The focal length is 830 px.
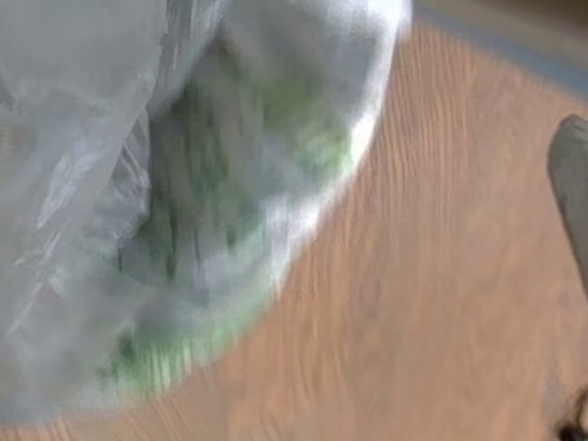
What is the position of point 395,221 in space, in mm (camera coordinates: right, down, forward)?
(90, 0, 777)

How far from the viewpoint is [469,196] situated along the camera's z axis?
0.813 metres

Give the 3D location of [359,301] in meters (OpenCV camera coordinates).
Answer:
(0.060, 0.078, 0.812)

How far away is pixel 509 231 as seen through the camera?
2.864 feet

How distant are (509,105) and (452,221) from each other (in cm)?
12.2

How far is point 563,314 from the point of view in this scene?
99.3 centimetres

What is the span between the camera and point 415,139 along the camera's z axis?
73.4 cm

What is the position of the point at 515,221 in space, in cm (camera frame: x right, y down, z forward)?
(22.2, 0.0, 86.9)

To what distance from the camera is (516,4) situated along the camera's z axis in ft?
1.205

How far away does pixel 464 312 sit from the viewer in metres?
0.906

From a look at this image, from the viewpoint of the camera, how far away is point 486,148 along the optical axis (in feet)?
2.584

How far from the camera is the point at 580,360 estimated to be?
1064 millimetres

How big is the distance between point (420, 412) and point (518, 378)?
0.141 metres

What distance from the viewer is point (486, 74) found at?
732mm
